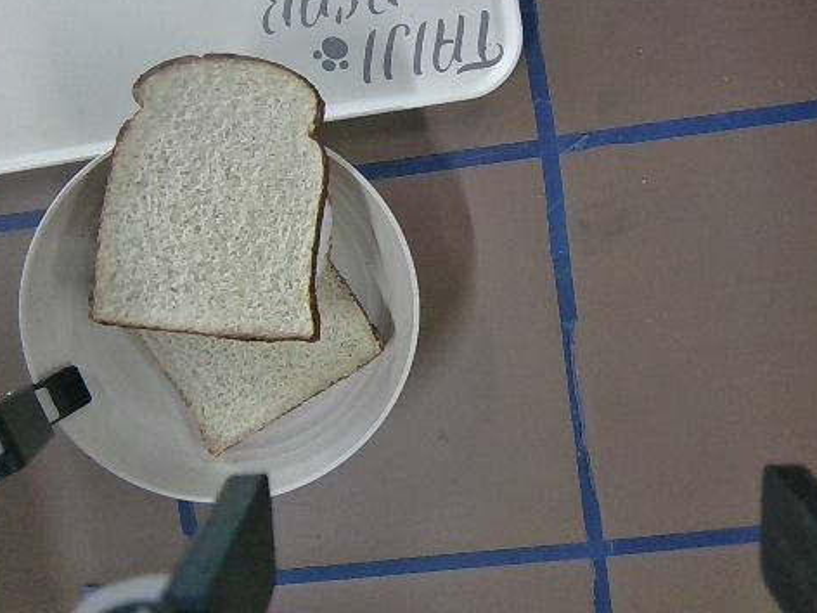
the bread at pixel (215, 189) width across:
10.5 cm
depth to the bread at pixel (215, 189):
37.9 cm
